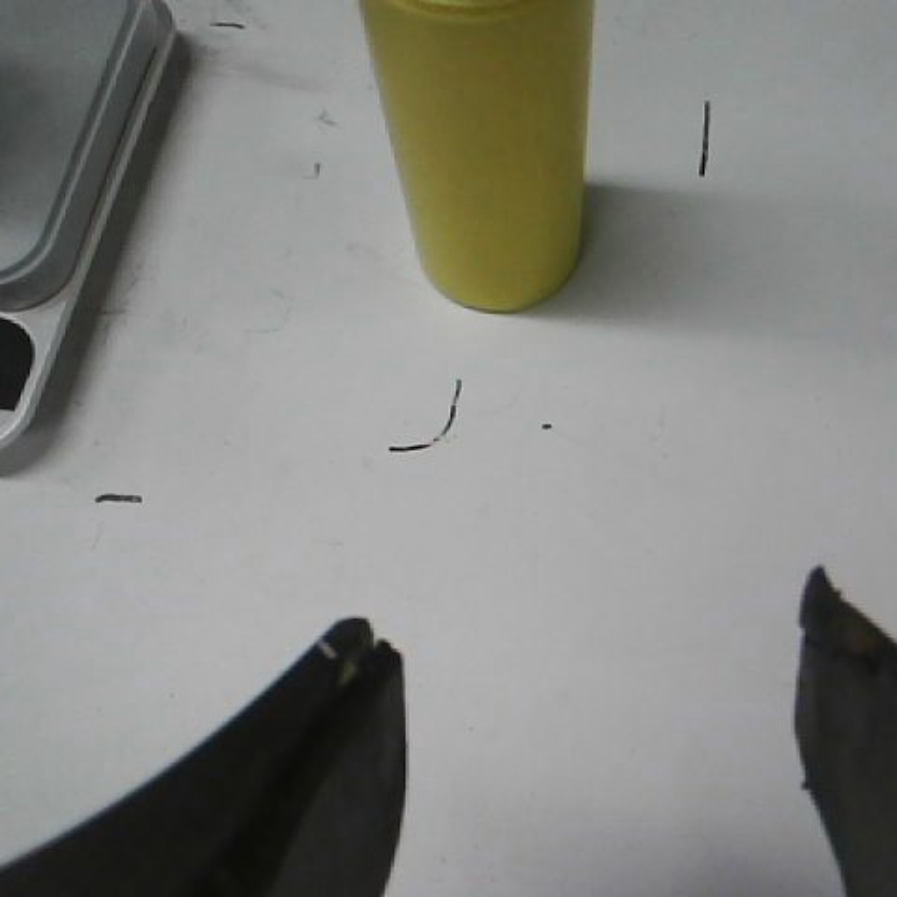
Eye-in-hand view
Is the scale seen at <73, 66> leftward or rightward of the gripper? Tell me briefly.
Looks like left.
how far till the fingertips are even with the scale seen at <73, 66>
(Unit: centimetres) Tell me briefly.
About 26.5 cm.
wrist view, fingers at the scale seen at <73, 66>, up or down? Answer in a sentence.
I'd say up.
